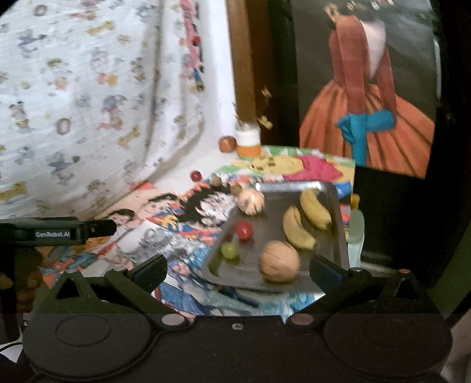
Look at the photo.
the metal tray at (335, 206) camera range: 15.0 in
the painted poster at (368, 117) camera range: 28.1 in
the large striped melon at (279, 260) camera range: 10.0 in
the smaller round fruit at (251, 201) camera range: 15.9 in
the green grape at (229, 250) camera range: 12.7 in
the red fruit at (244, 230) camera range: 14.1 in
